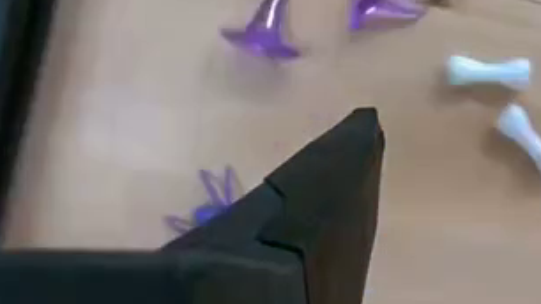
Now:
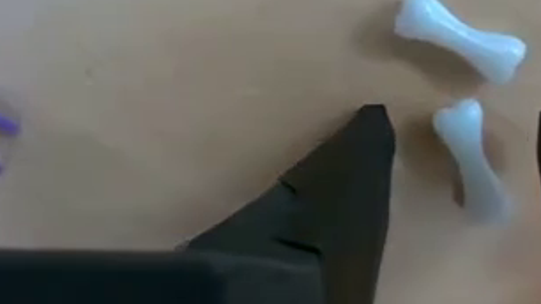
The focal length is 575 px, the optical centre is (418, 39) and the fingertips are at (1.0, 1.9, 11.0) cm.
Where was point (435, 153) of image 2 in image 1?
[506, 145]
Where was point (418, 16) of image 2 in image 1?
[458, 70]
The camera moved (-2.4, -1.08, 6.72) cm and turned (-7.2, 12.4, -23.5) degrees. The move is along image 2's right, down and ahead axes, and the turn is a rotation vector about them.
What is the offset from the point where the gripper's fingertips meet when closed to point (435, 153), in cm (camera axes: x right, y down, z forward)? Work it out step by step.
Match in image 1: (506, 145)
Lens distortion: small
With the camera's turn undone = (506, 145) rotated by (7.2, -12.4, 23.5) degrees = (350, 74)
Disparity in x = 350 - 435 = -85 px
Pixels from centre = 350 - 418 = -68 px
Depth = (focal length · move right - pixels from centre · move ahead) / disparity = (575 · (-2.4) - (-68) · 6.72) / (-85) = (-1380 - (-456.96)) / (-85) = -923.04 / (-85) = 10.9 cm
Right of the camera = (x - centre x) · depth / focal length = (435 - 418) · 10.9 / 575 = 0.3 cm
Down from the camera = (y - centre y) · depth / focal length = (153 - 39) · 10.9 / 575 = 2.2 cm
From the fingertips = (right, down, depth) - fingertips = (0.3, 2.2, 10.9) - (1.0, 1.9, 11.0) = (-0.7, 0.3, -0.1) cm
Is that point where the fingertips would close? yes
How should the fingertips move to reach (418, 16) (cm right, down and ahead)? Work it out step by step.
Match in image 1: (458, 70)
Lens distortion: small
With the camera's turn undone = (458, 70) rotated by (7.2, -12.4, 23.5) degrees = (335, -13)
Disparity in x = 335 - 418 = -83 px
Pixels from centre = 335 - 418 = -83 px
Depth = (focal length · move right - pixels from centre · move ahead) / disparity = (575 · (-2.4) - (-83) · 6.72) / (-83) = (-1380 - (-557.76)) / (-83) = -822.24 / (-83) = 9.9 cm
Right of the camera = (x - centre x) · depth / focal length = (418 - 418) · 9.9 / 575 = 0.0 cm
Down from the camera = (y - centre y) · depth / focal length = (16 - 39) · 9.9 / 575 = -0.4 cm
From the fingertips = (right, down, depth) - fingertips = (0.0, -0.4, 9.9) - (1.0, 1.9, 11.0) = (-1.0, -2.3, -1.1) cm
Is that point where the fingertips would close? no
